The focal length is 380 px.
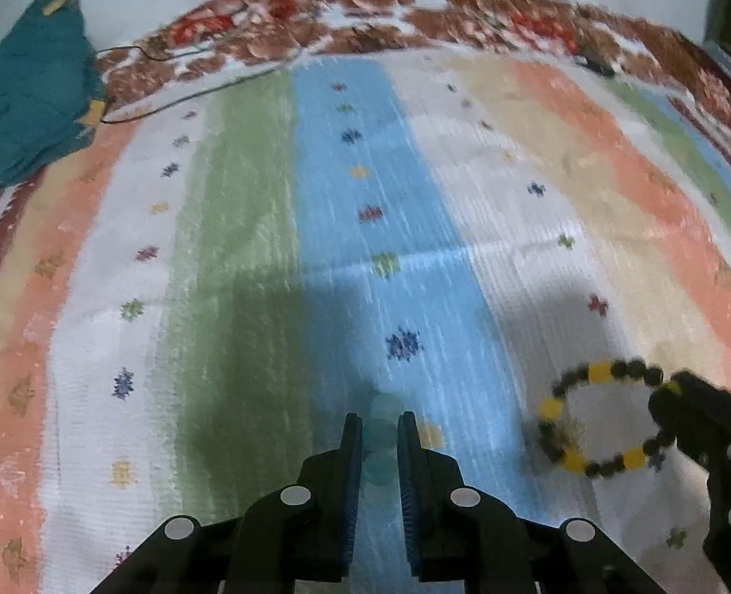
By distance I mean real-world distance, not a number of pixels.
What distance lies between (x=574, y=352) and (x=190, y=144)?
1.374ft

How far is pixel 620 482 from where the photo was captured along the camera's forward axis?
0.165 m

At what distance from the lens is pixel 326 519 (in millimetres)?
68

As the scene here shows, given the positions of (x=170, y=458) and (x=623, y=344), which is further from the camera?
(x=623, y=344)

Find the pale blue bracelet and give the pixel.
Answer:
[380,439]

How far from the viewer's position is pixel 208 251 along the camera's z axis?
10.79 inches

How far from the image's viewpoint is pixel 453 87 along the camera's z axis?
0.422m

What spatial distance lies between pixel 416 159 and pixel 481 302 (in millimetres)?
159

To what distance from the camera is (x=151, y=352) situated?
0.224 metres

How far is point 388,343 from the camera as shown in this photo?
226mm

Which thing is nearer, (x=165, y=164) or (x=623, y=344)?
(x=623, y=344)

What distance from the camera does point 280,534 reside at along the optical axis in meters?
0.059

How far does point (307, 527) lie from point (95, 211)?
402mm

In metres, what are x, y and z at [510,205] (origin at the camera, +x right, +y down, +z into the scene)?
(0.118, -0.078, 0.287)

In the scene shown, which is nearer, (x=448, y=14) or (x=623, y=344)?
(x=623, y=344)

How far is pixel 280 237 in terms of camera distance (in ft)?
0.913

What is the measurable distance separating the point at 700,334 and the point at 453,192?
243 millimetres

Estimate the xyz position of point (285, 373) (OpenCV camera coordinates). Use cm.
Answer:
(-4.8, 4.5, 21.7)
